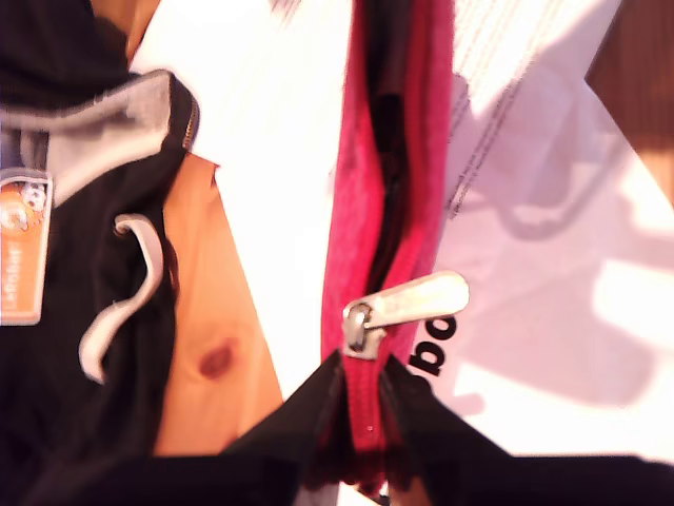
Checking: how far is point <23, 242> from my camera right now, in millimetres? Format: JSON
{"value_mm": 315}

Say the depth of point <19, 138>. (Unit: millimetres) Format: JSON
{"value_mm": 331}

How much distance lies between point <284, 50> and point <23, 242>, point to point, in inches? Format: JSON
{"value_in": 8.4}

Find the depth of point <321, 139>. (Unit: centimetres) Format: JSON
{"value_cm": 28.6}

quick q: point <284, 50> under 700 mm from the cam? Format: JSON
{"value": true}

